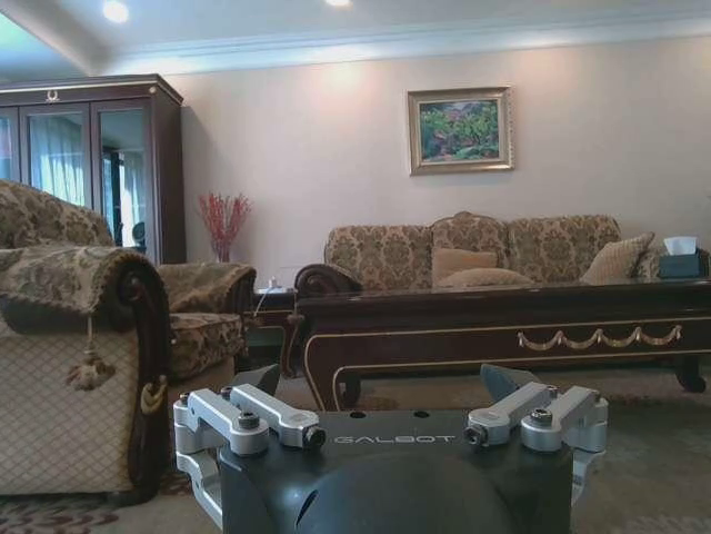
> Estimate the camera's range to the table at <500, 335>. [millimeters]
1244mm
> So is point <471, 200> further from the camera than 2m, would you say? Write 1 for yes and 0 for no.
1
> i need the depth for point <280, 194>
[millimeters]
3480mm
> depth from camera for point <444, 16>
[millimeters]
3329mm
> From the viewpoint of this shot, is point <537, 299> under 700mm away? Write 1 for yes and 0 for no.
0
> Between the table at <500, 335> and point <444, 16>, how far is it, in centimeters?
300.1cm
